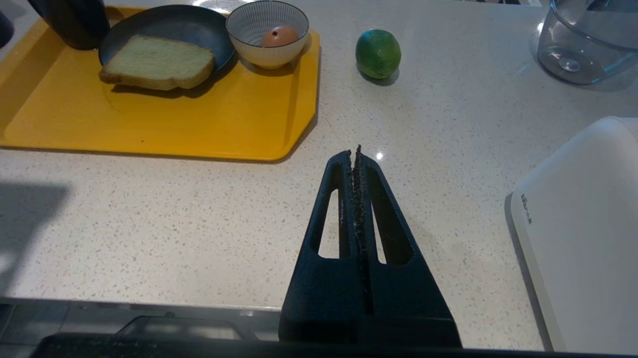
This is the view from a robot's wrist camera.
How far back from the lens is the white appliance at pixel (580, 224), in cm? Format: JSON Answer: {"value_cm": 26.9}
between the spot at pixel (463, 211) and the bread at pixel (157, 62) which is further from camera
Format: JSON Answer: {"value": "bread at pixel (157, 62)"}
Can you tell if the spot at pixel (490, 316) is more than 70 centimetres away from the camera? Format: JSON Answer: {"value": false}
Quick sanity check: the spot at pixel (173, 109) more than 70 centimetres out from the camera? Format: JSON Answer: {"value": false}
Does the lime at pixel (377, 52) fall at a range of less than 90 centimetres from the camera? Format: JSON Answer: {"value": true}
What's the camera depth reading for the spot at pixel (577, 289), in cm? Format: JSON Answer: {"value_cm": 26.7}
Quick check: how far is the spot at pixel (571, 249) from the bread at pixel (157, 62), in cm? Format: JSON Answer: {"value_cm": 52.4}
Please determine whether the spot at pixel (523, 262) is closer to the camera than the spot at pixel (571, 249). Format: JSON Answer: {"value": false}
